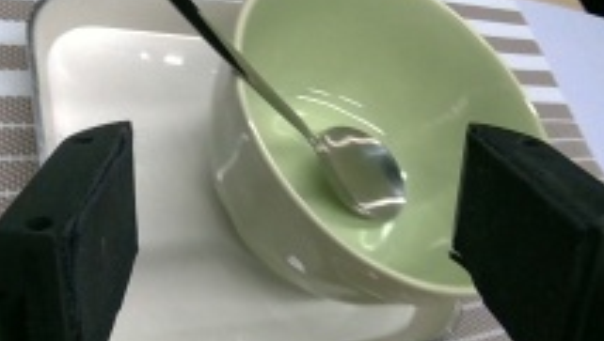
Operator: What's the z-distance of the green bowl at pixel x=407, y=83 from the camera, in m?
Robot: 0.248 metres
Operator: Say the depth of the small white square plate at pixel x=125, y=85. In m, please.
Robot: 0.224 metres
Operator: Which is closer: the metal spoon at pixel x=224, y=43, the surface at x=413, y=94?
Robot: the metal spoon at pixel x=224, y=43
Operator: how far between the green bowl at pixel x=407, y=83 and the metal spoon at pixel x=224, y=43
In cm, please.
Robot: 11.3 centimetres
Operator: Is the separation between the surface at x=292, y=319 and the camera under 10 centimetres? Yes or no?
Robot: no
